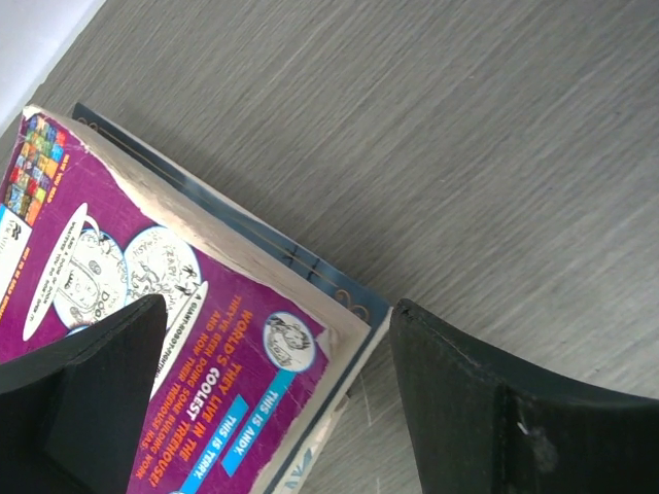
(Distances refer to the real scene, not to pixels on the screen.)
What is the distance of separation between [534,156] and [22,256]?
9.99 inches

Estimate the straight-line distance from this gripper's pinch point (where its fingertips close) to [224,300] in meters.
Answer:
0.03

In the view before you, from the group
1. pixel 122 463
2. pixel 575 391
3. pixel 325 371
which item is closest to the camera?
pixel 575 391

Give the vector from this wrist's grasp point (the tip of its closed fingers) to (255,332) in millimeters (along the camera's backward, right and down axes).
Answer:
(-18, -9, 13)

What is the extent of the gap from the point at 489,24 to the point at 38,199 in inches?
9.35

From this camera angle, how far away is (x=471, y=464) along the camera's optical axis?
9.0 cm

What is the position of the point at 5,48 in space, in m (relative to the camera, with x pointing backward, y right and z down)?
(-0.305, -0.239, -0.147)

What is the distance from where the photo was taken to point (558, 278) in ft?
0.67

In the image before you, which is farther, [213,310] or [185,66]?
[185,66]

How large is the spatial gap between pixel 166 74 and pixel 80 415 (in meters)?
0.25

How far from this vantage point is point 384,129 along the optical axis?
233mm

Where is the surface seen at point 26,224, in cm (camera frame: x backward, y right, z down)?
(-21.1, -15.4, -1.1)

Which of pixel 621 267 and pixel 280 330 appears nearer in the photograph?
pixel 280 330

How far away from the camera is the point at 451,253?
219 millimetres

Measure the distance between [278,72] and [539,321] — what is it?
0.611 ft

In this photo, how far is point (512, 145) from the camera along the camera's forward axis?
215 millimetres

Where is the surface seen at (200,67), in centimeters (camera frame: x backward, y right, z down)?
(-27.0, -8.0, -11.1)

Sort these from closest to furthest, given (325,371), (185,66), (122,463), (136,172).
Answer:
1. (122,463)
2. (325,371)
3. (136,172)
4. (185,66)

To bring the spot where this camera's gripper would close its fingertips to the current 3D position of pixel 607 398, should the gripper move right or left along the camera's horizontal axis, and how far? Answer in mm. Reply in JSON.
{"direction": "right", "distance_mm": 62}

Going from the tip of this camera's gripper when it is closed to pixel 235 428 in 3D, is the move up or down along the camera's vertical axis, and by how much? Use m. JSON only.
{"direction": "down", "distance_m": 0.050}

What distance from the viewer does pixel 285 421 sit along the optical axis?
16.1 cm

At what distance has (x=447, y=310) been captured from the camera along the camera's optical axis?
217 mm

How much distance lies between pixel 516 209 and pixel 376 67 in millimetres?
101

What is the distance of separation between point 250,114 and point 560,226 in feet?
0.56

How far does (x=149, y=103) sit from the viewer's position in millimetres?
278

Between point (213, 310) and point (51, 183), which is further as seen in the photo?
point (51, 183)

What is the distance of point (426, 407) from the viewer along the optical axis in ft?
0.38
